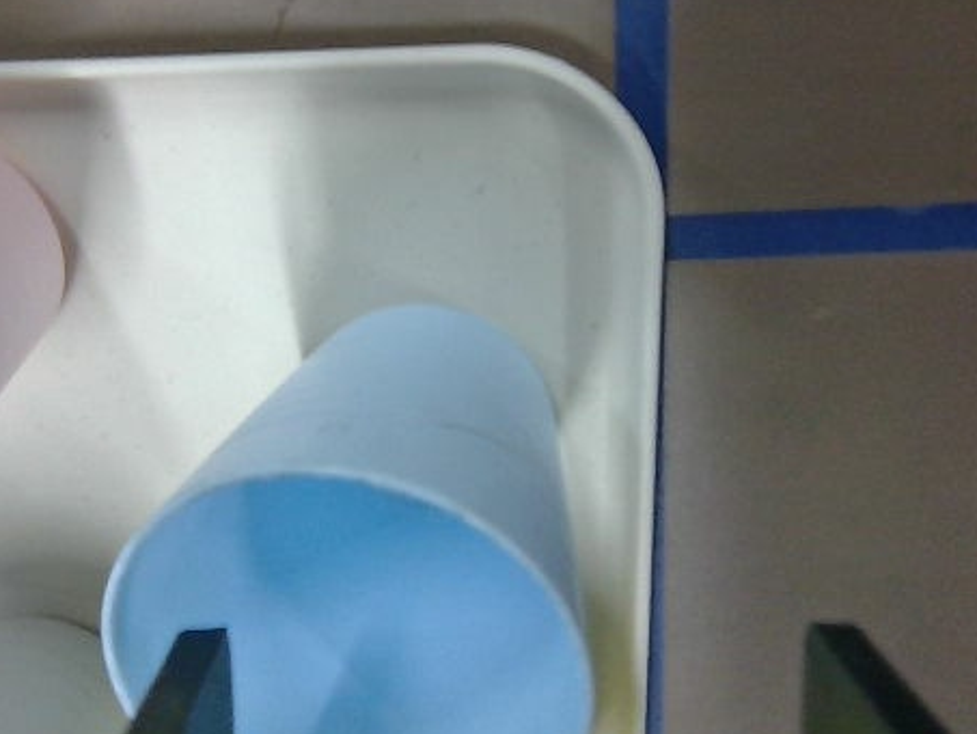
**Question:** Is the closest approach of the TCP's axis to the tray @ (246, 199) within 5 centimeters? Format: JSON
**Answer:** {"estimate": false}

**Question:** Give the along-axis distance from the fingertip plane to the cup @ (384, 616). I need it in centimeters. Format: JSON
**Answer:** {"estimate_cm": 3.6}

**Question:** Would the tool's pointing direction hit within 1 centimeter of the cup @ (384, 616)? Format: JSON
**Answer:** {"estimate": false}

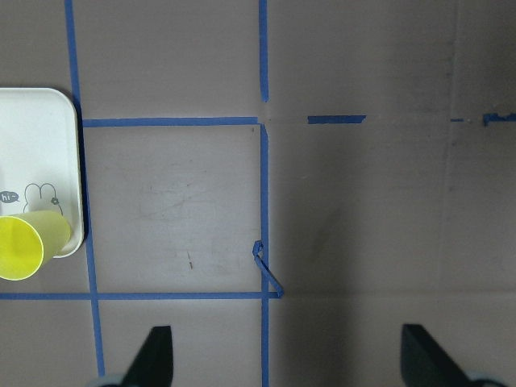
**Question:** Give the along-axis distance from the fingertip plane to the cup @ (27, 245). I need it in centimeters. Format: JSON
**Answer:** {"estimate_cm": 31.6}

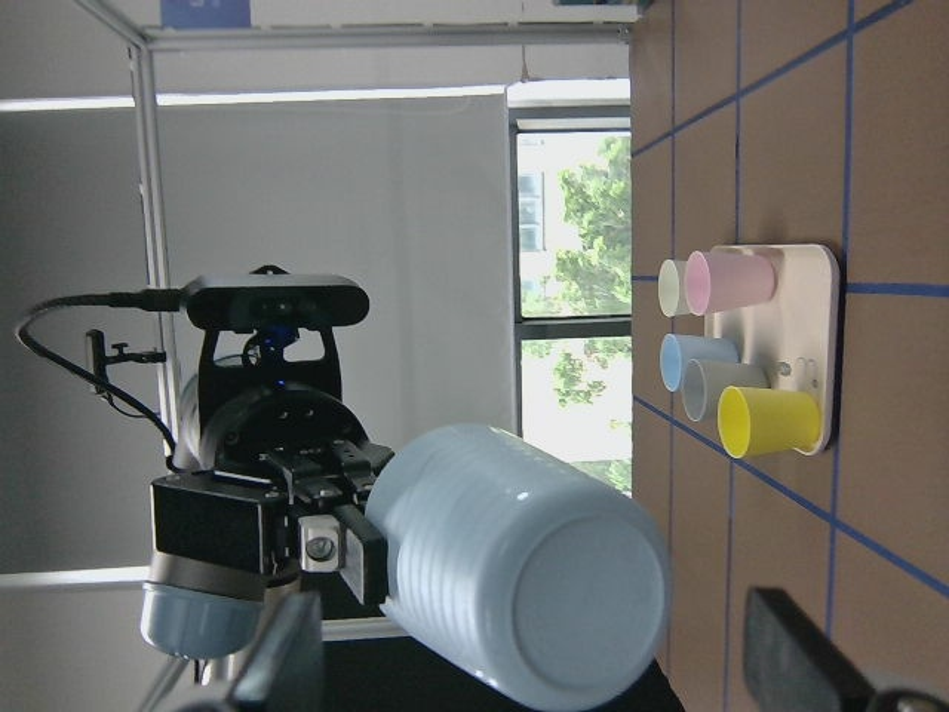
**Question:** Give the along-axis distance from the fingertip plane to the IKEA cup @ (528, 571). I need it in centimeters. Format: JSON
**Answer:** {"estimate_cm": 2.8}

